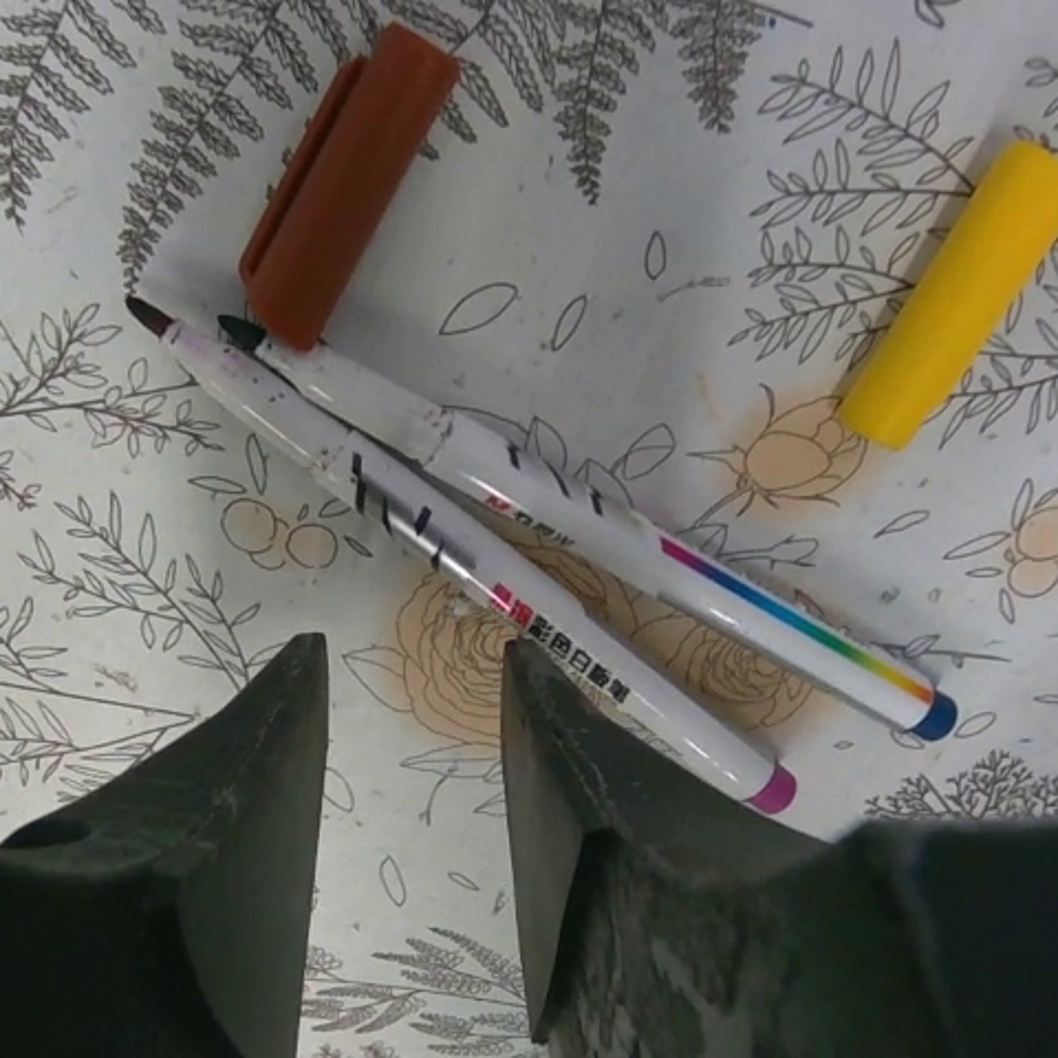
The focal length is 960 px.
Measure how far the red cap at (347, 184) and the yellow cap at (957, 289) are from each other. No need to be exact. Around 0.08 m
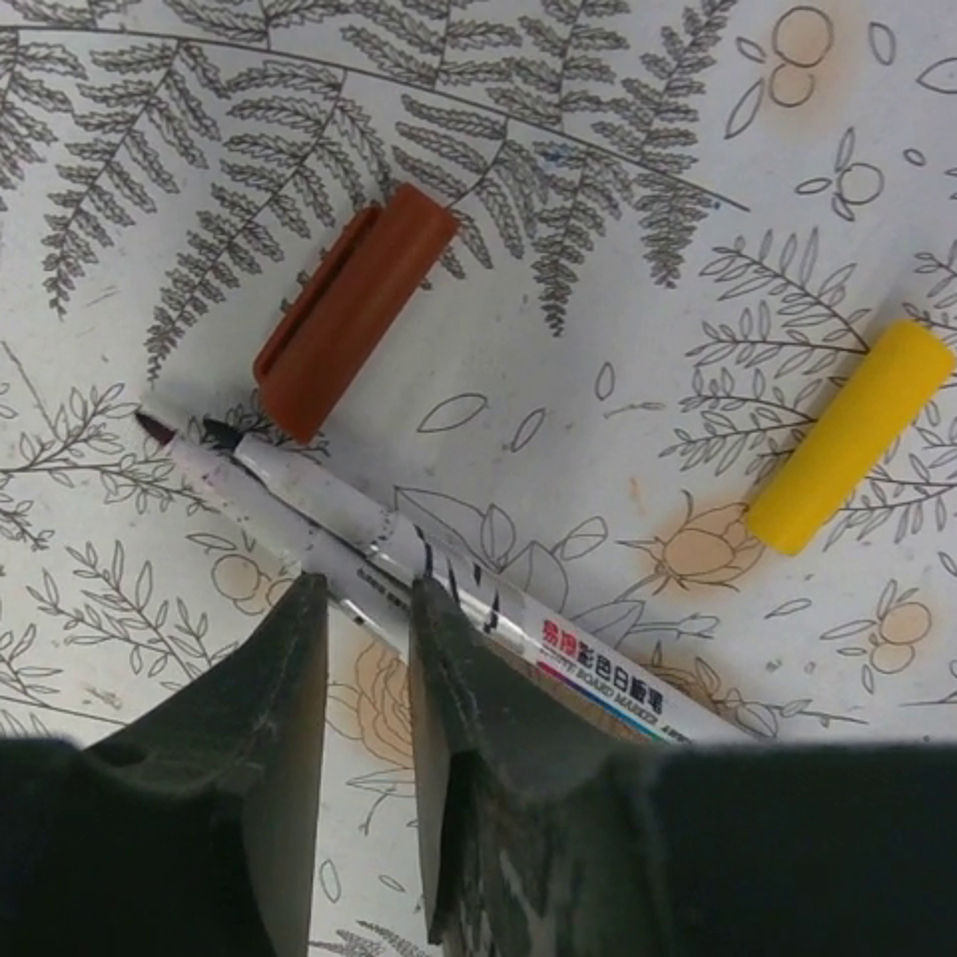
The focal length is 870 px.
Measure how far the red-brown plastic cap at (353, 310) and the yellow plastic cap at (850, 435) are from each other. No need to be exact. Around 0.08 m
